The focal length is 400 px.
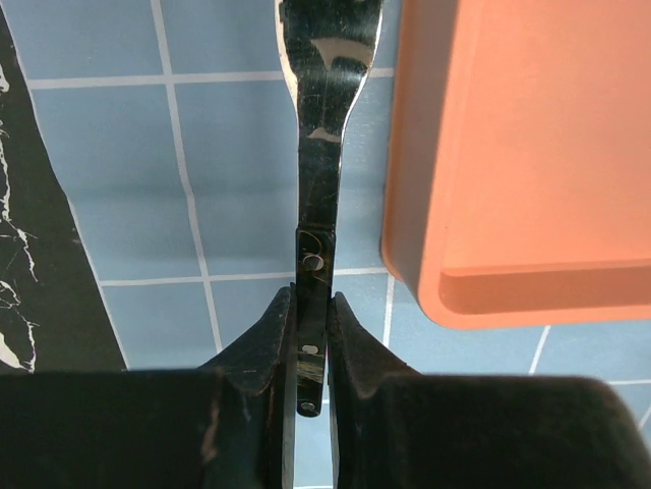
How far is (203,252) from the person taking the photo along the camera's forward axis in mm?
166

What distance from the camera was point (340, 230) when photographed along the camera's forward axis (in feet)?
0.541

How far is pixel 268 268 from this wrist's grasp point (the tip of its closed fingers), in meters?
0.031

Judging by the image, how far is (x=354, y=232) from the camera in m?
0.166

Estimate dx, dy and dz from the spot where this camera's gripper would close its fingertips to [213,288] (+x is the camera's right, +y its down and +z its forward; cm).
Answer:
(-4.4, -0.1, 2.6)

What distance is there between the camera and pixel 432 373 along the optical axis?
8.27 inches

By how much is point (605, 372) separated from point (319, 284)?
190mm

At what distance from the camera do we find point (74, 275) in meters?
0.169

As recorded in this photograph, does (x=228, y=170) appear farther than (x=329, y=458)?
No

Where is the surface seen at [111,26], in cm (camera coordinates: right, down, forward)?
(-6.5, -7.0, 12.5)

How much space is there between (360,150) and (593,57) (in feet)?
0.259

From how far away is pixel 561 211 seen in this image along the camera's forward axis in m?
0.151

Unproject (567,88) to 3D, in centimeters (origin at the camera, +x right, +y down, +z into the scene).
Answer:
(8.2, -5.2, 12.9)

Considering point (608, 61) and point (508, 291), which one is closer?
point (608, 61)

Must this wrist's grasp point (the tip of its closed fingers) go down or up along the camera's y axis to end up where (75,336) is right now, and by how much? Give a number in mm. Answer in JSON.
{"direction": "down", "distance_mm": 23}

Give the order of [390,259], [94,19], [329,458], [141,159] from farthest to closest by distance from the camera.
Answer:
[329,458] > [390,259] > [141,159] > [94,19]

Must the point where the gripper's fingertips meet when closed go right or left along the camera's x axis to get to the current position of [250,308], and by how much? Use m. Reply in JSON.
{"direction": "left", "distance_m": 0.029}

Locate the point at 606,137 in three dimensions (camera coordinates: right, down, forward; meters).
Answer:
(0.101, -0.039, 0.138)

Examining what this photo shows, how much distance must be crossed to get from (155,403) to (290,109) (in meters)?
0.124

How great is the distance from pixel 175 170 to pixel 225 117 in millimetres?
28

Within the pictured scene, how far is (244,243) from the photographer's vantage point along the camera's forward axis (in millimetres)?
165

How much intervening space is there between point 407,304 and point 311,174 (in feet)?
0.340

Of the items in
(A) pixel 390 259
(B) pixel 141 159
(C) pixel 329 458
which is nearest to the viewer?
(B) pixel 141 159

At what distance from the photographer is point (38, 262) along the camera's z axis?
16.5 centimetres

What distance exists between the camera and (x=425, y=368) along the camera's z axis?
20.8 centimetres

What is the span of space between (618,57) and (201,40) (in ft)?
0.438

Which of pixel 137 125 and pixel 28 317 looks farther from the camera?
pixel 28 317
